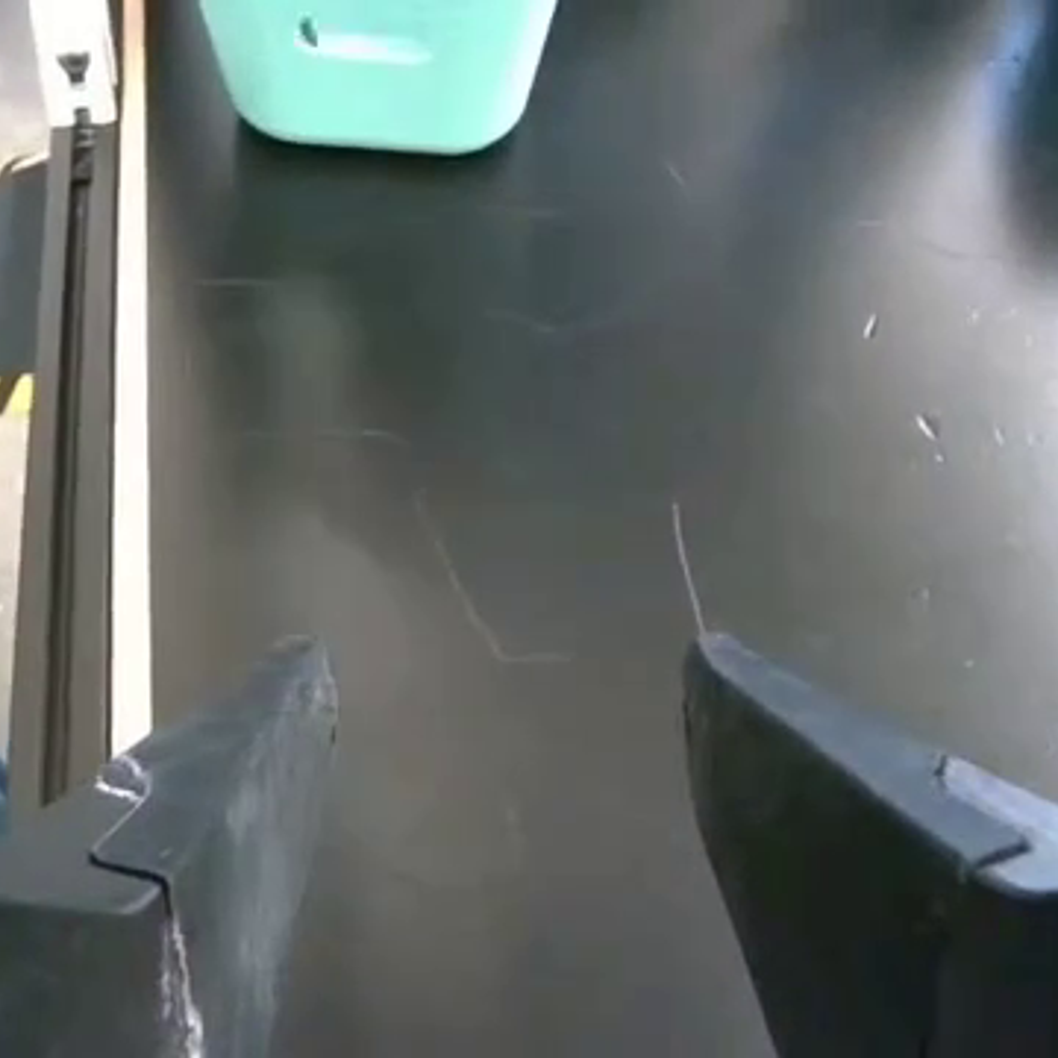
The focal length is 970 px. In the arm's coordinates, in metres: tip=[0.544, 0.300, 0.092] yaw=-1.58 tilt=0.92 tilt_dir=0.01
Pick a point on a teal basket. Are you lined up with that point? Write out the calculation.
Teal basket: at (386, 74)
Where the gripper would land, going straight down: (501, 867)
Offset right in the image ≈ -0.025 m
Offset up in the image ≈ 0.196 m
Image right, in the arm's axes = (cos(yaw), sin(yaw)) = (cos(-1.58), sin(-1.58)) = (-0.009, -1.000)
Image up, in the arm's axes = (-sin(yaw), cos(yaw)) = (1.000, -0.009)
Move = offset right × image right + offset up × image up = -0.025 × (-0.009, -1.000) + 0.196 × (1.000, -0.009) = (0.196, 0.023) m
Goal = tip + move = (0.544, 0.300) + (0.196, 0.023) = (0.740, 0.323) m
Distance to move = √(0.196² + 0.023²) = 0.197 m
Lined up (within 0.02 m)? 0.197 ≥ 0.02, so no
